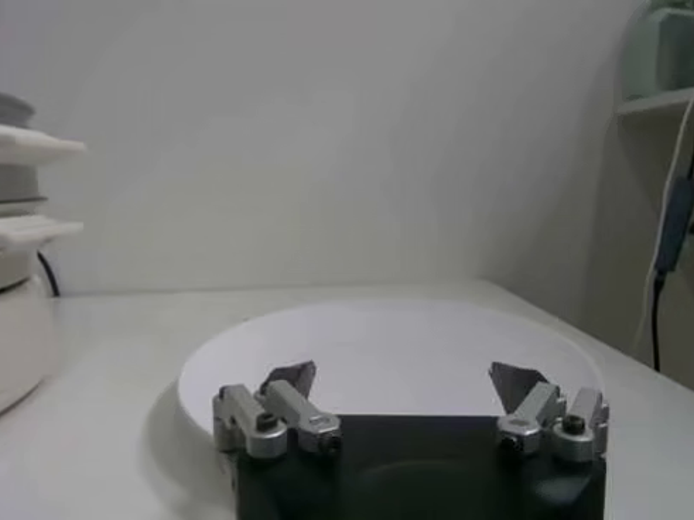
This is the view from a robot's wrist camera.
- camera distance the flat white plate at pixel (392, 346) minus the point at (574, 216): -30.5 centimetres.
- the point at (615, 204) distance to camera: 76.3 centimetres.
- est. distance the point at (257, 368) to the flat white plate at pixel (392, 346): 13.1 centimetres.
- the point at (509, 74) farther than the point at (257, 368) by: 29.9 centimetres.
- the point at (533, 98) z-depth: 70.6 centimetres.
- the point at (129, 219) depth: 66.6 centimetres.
